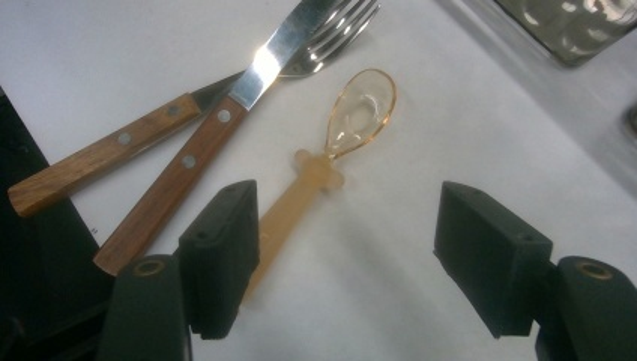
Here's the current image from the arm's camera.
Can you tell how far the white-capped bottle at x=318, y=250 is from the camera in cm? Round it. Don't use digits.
not visible

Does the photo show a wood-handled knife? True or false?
true

